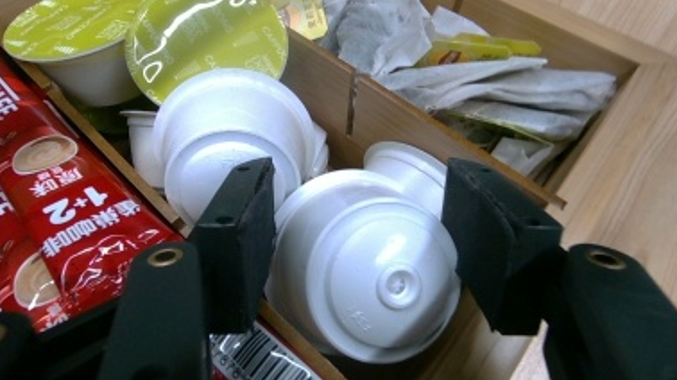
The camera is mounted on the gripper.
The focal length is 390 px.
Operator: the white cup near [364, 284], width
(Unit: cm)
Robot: 4.4
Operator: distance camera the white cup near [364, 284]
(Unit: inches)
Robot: 3.2
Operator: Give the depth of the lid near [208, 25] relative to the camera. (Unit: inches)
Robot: 5.1
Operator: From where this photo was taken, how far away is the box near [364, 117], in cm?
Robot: 13.9
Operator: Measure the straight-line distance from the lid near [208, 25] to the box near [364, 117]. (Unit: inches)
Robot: 2.4
